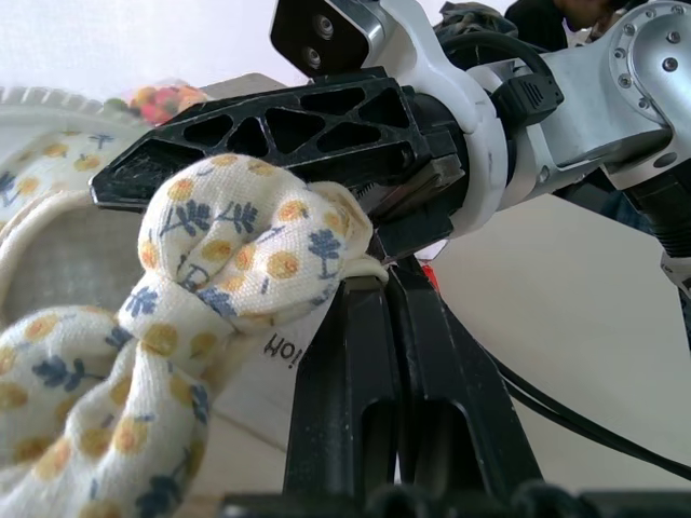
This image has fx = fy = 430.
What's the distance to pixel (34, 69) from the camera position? 49.8 cm
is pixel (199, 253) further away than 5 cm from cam Yes
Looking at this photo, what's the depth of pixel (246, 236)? 6.7 cm
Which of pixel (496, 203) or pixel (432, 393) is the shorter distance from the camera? Pixel (432, 393)
